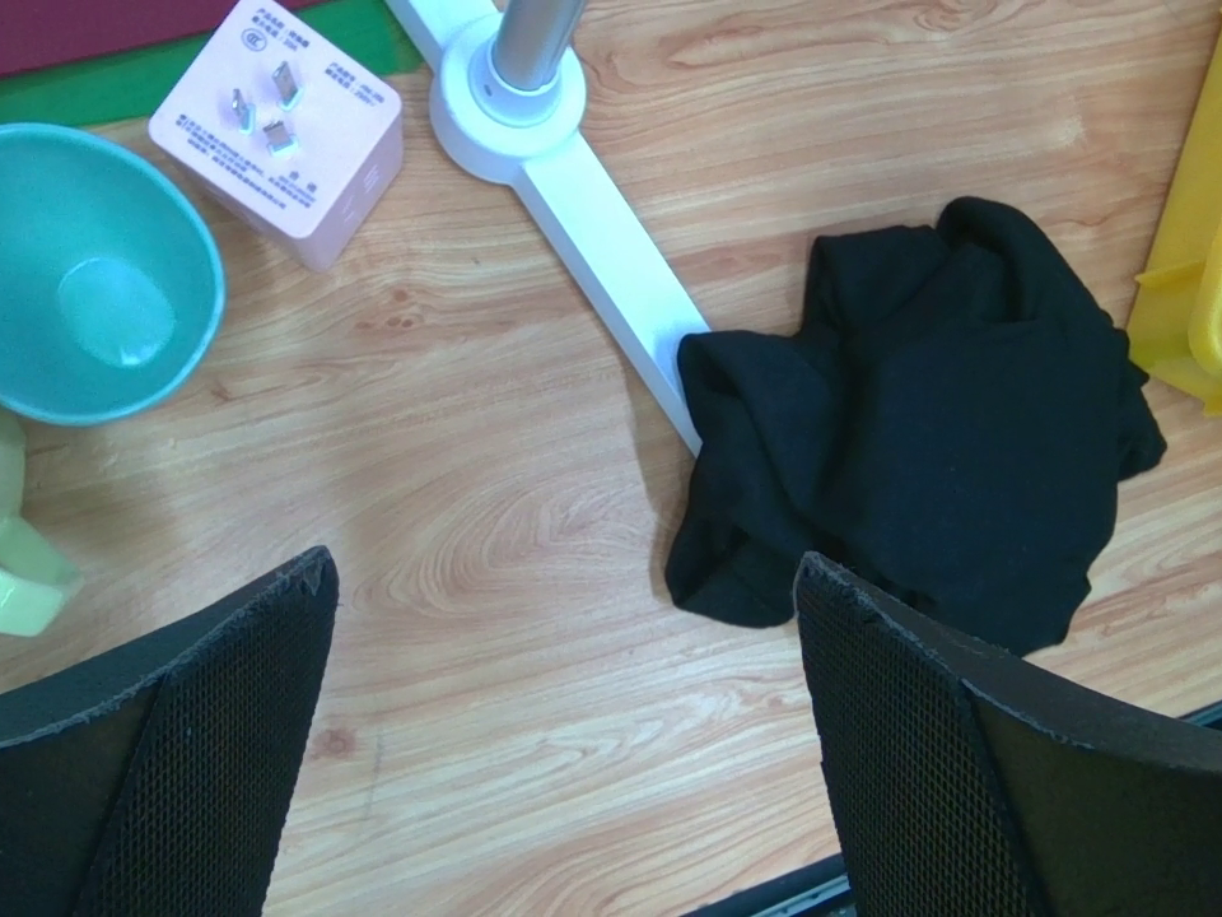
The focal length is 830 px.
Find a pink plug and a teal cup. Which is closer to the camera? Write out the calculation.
Pink plug: pixel (276, 122), depth: about 24.9 cm
Teal cup: pixel (50, 250), depth: about 28.8 cm
Comparison: 24.9 < 28.8
Closer: pink plug
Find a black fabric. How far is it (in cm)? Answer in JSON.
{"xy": [927, 434], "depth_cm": 31.6}
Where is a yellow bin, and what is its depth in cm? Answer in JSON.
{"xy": [1221, 195], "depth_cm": 36.8}
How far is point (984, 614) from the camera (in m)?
0.325
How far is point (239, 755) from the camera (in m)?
0.106
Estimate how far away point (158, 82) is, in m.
0.311
